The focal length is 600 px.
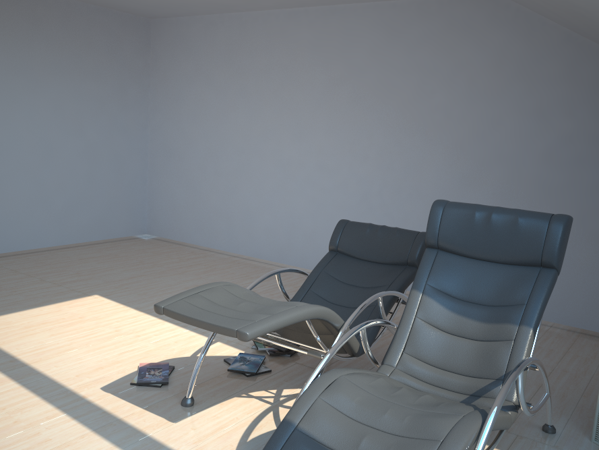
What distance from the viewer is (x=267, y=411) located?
342 centimetres

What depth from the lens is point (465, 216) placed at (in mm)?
3311

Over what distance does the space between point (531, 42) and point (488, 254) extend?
2.88 m

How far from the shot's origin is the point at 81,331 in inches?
177

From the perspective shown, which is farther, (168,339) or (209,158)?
(209,158)

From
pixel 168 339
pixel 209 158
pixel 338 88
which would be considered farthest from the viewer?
pixel 209 158

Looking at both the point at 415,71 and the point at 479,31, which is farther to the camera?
the point at 415,71

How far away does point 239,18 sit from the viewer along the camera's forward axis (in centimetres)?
708

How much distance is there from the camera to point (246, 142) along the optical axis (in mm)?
7194

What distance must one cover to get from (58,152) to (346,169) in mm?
3432

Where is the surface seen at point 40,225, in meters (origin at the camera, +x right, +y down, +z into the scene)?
(-3.04, 0.00, 7.01)

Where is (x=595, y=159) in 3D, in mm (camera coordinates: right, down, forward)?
(2509, -553, 5061)

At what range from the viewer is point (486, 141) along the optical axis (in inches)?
219

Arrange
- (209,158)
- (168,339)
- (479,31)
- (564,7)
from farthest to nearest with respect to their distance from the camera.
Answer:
(209,158) → (479,31) → (168,339) → (564,7)

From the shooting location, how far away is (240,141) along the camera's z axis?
7243 millimetres

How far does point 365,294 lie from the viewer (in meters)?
3.97

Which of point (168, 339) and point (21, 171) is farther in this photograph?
point (21, 171)

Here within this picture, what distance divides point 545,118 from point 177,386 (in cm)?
384

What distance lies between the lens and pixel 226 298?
10.4 feet

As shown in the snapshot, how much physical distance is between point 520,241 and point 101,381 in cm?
259

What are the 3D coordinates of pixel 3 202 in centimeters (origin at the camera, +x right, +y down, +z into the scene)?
(-327, -25, 660)

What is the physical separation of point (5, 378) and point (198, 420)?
129 cm

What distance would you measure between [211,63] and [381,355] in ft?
14.8
